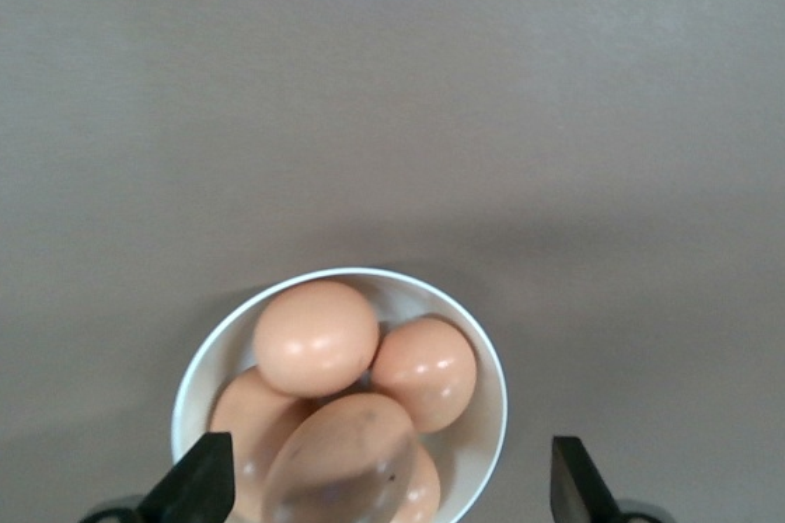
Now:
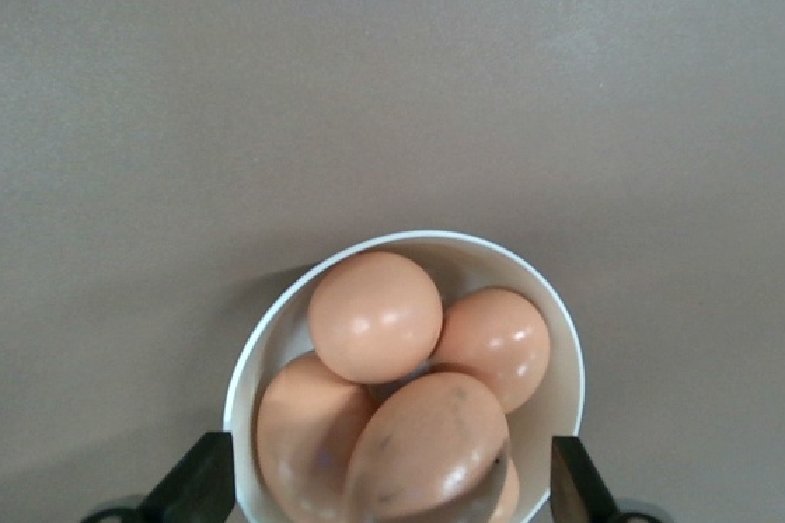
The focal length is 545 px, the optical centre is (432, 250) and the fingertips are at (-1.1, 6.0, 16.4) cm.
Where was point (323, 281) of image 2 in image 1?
[270, 303]
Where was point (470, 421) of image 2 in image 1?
[372, 440]
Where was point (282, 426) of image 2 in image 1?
[228, 427]
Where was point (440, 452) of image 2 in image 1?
[339, 466]
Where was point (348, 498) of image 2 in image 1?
[265, 497]
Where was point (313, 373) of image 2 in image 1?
[258, 383]
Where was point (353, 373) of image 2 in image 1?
[286, 388]
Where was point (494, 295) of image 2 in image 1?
[426, 325]
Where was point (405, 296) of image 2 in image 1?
[337, 324]
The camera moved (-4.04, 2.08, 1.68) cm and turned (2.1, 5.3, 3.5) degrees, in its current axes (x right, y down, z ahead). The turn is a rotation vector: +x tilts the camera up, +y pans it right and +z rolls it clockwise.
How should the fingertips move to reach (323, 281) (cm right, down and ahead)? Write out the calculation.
Same point in image 1: (270, 303)
Lens distortion: small
Corrected for the turn = (270, 303) rotated by (-2.1, -5.3, -3.5) degrees = (217, 337)
Shift in x = 217 − 323 = -106 px
Pixels from centre = 217 − 432 = -215 px
Depth = (focal length × move right − pixels from centre × move ahead) ÷ shift = (545 × (-4.04) − (-215) × 1.68) ÷ (-106) = (-2201.8 − (-361.2)) ÷ (-106) = -1840.6 ÷ (-106) = 17.4 cm
Right of the camera = (x − centre x) × depth ÷ focal length = (323 − 432) × 17.4 ÷ 545 = -3.5 cm
Down from the camera = (y − centre y) × depth ÷ focal length = (281 − 250) × 17.4 ÷ 545 = 1.0 cm
Offset = (right, down, depth) − fingertips = (-3.5, 1.0, 17.4) − (-1.1, 6.0, 16.4) = (-2.4, -5.0, 1.0) cm
Between the fingers? no
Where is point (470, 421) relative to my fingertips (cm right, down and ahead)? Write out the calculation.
Same point in image 1: (372, 440)
Lens distortion: small
Corrected for the turn = (372, 440) rotated by (-2.1, -5.3, -3.5) degrees = (332, 470)
Shift in x = 332 − 470 = -138 px
Pixels from centre = 332 − 432 = -100 px
Depth = (focal length × move right − pixels from centre × move ahead) ÷ shift = (545 × (-4.04) − (-100) × 1.68) ÷ (-138) = (-2201.8 − (-168)) ÷ (-138) = -2033.8 ÷ (-138) = 14.7 cm
Right of the camera = (x − centre x) × depth ÷ focal length = (470 − 432) × 14.7 ÷ 545 = 1.0 cm
Down from the camera = (y − centre y) × depth ÷ focal length = (421 − 250) × 14.7 ÷ 545 = 4.6 cm
Offset = (right, down, depth) − fingertips = (1.0, 4.6, 14.7) − (-1.1, 6.0, 16.4) = (2.1, -1.4, -1.7) cm
Between the fingers? maybe
